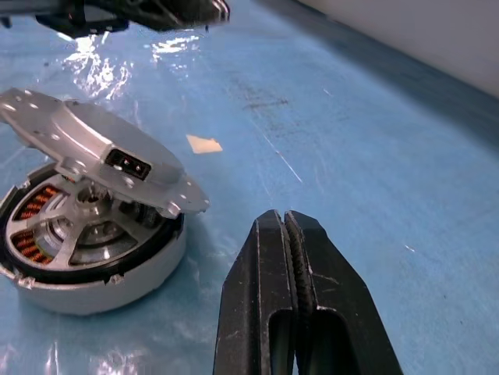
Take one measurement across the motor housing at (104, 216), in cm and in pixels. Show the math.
Actual span ≈ 9.4 cm
Opposite edges: (104, 109), (104, 311)
Span in pixels = 311 - 109 = 202 px
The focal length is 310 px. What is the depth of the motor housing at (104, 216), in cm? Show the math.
Distance from the camera = focal length · actual span / span in pixels = 310 · 9.4 / 202 = 14.4 cm
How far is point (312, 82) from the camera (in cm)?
39.3
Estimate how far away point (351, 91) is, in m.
0.390
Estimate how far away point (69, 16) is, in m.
0.144
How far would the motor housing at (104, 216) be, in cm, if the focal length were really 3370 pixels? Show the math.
Distance from the camera = focal length · actual span / span in pixels = 3370 · 9.4 / 202 = 156.8 cm
